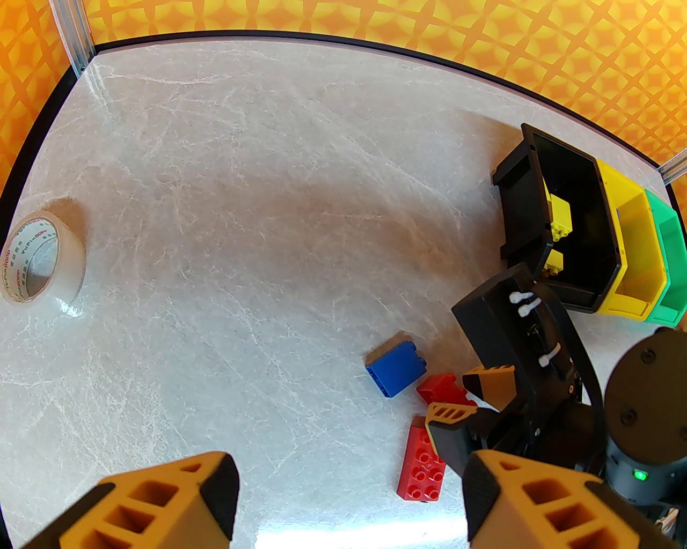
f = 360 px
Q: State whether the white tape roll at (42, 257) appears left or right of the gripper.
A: Left, I think.
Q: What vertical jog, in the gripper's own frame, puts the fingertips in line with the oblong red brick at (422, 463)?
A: Target offset 160 mm down.
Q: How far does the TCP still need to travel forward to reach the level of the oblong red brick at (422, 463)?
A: About 103 mm along the axis.
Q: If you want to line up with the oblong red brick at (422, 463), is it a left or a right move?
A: Right, that's it.
